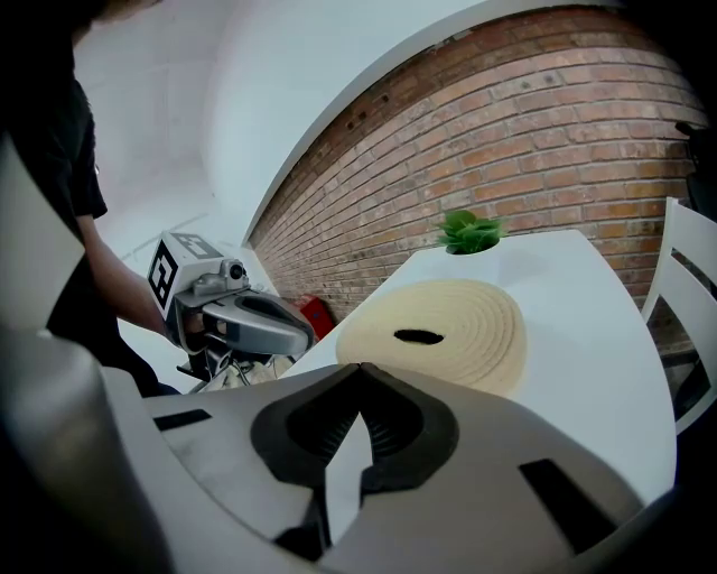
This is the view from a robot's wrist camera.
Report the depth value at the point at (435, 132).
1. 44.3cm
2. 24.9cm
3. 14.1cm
1
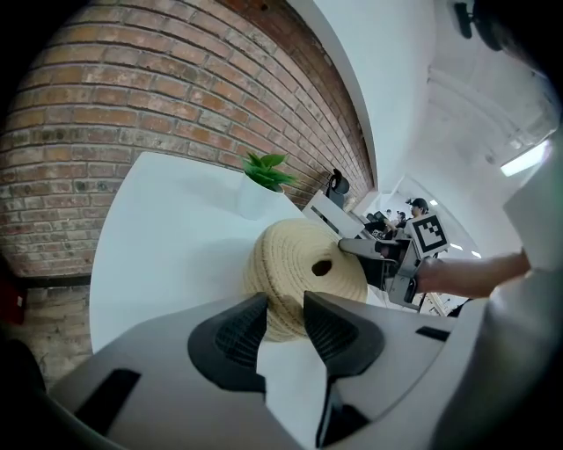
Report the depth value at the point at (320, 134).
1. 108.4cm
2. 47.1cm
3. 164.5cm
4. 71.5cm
4
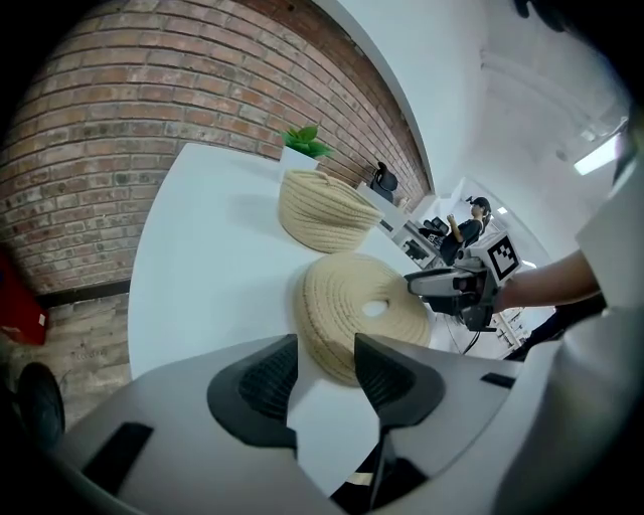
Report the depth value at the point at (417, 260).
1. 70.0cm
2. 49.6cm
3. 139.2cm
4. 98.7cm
3
